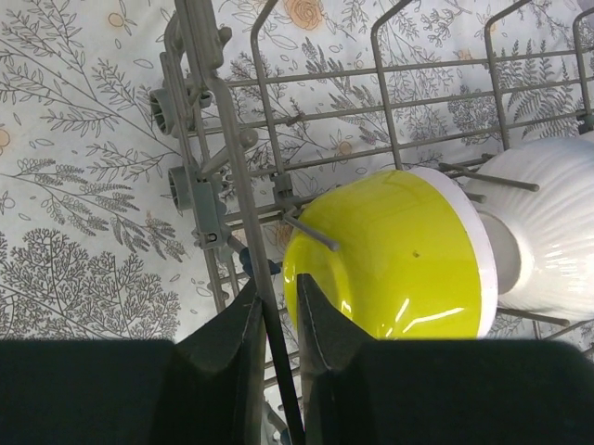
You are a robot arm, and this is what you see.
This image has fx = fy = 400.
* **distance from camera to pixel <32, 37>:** 22.6 cm.
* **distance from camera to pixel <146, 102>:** 25.0 cm.
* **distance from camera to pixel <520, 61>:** 37.8 cm.
